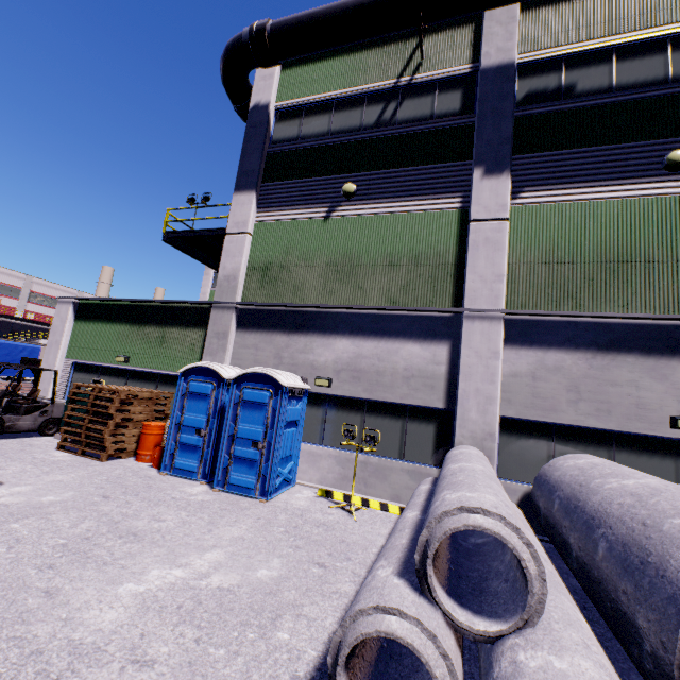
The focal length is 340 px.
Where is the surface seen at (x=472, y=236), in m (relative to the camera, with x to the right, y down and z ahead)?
(3.53, -2.76, 9.06)

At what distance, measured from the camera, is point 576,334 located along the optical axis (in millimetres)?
8039

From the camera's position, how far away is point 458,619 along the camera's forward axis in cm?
284

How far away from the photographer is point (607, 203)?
27.3 ft

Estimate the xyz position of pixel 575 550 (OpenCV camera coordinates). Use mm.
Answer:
(3196, 2864, 4617)

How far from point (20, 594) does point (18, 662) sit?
1.12 m

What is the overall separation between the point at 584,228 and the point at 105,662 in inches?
443

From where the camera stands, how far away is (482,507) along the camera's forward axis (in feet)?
9.98

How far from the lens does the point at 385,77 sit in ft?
36.7

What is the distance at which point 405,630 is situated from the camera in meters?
2.64

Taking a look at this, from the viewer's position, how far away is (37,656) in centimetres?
301

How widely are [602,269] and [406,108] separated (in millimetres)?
7559

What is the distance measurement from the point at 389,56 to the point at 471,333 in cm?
975

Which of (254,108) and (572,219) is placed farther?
(254,108)

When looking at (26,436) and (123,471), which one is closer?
(123,471)

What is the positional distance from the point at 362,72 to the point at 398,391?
1074cm

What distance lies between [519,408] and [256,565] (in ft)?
21.6

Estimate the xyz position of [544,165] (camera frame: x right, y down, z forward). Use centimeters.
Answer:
(541, -463, 900)

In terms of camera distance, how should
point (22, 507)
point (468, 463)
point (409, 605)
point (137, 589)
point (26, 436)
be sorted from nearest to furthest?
point (409, 605) → point (137, 589) → point (468, 463) → point (22, 507) → point (26, 436)

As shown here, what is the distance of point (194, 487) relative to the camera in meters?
8.07

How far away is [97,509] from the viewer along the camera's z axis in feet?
20.2

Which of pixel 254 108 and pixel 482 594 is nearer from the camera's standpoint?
pixel 482 594

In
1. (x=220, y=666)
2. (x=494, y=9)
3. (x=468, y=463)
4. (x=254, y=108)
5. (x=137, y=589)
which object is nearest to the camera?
(x=220, y=666)
